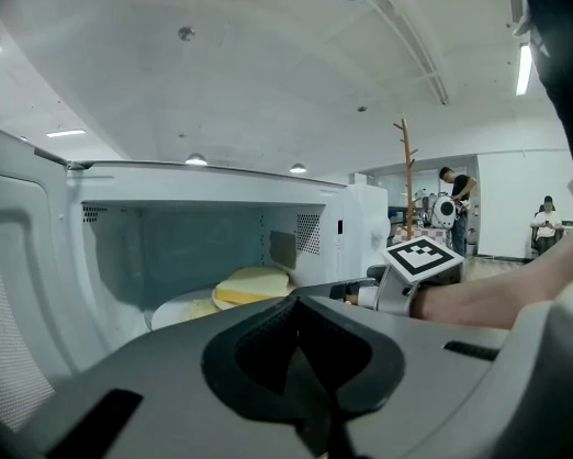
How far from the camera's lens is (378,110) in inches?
128.04

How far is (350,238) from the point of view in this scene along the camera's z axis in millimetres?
254

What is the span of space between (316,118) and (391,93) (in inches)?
76.77

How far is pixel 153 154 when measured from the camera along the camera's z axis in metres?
3.48

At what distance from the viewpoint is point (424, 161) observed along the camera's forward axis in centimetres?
312.3

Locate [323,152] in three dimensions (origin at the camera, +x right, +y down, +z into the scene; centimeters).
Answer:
(121.4, -257.6, 511.4)

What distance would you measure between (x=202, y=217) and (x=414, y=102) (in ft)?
16.02

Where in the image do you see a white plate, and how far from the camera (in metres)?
(180, 309), 0.220 metres

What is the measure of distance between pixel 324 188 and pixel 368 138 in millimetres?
5017

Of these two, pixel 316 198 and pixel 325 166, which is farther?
pixel 325 166

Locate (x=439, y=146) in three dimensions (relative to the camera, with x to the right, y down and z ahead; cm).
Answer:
(340.7, -180.8, 261.8)

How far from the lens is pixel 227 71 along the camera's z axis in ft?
7.19

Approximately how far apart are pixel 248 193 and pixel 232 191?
0.71 inches

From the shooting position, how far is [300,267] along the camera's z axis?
0.982ft

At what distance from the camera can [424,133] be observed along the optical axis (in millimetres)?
2807

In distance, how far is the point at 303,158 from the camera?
574.7 cm

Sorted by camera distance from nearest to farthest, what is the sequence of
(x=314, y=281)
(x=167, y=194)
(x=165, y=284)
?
(x=167, y=194) → (x=314, y=281) → (x=165, y=284)

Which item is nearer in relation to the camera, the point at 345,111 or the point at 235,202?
the point at 235,202

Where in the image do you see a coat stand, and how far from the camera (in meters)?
(409, 194), 1.060 meters
